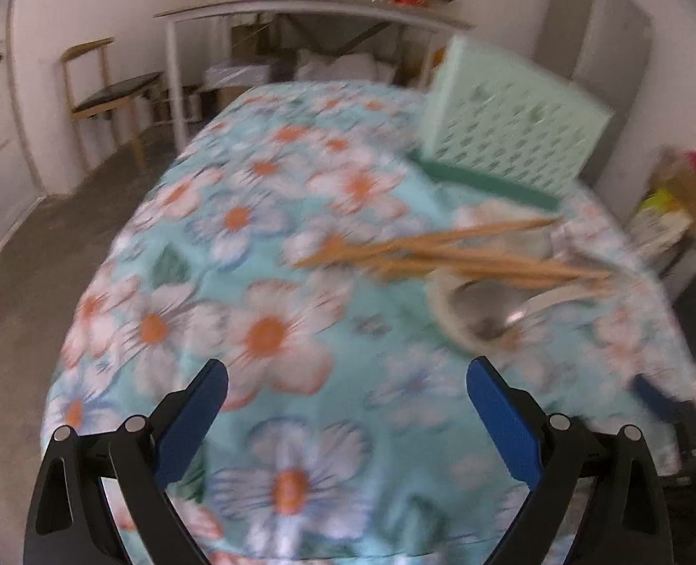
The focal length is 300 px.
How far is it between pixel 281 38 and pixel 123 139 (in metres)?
1.29

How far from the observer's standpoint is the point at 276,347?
134 millimetres

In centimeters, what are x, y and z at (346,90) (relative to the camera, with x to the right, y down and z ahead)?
(-0.2, -27.7, 37.1)

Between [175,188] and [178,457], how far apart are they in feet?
0.65

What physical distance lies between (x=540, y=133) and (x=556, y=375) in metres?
0.22

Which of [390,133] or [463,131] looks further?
[390,133]

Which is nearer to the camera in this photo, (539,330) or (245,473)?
(245,473)

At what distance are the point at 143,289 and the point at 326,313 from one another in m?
0.11

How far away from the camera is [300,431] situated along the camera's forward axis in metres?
0.11

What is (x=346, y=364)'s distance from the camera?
13.3cm

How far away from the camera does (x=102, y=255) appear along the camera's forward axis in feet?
2.47

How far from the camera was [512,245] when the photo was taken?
0.690 ft

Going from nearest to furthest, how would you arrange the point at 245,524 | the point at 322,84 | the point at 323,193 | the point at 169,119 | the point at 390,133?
the point at 245,524 → the point at 323,193 → the point at 390,133 → the point at 322,84 → the point at 169,119

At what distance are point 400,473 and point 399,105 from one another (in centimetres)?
43.3

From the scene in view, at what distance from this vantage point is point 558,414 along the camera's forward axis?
65 mm

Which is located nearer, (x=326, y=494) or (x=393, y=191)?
(x=326, y=494)

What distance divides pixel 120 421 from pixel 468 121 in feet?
1.04

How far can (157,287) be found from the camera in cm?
14.3

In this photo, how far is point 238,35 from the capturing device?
122.8 cm

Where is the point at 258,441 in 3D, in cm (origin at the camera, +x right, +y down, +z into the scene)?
(-3.7, 6.6, 10.7)

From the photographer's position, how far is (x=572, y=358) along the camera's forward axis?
0.494 ft

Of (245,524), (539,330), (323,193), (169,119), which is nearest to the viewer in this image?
(245,524)

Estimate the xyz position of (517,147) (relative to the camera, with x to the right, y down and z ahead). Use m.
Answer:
(0.164, -0.130, 0.234)
